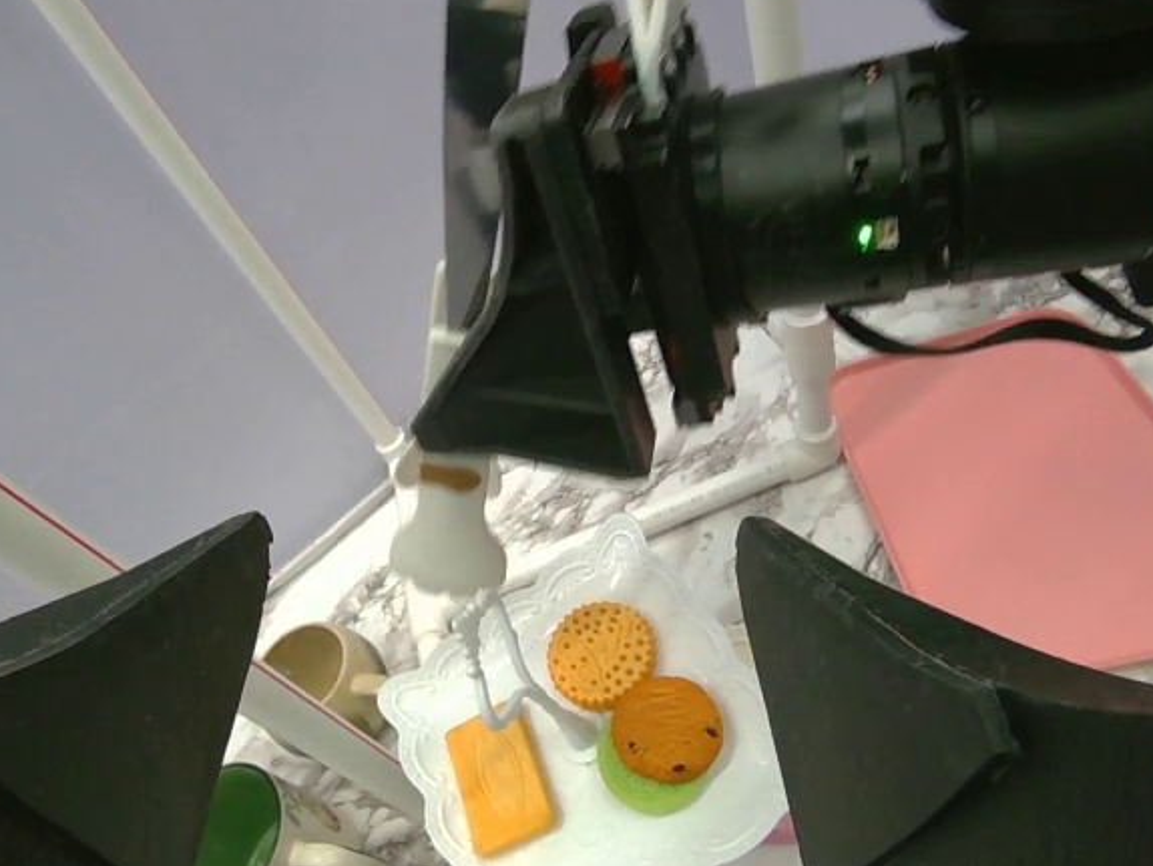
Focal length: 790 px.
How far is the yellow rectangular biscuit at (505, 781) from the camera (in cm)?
34.0
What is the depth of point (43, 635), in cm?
8.8
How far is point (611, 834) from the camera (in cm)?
30.3
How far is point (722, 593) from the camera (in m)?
0.625
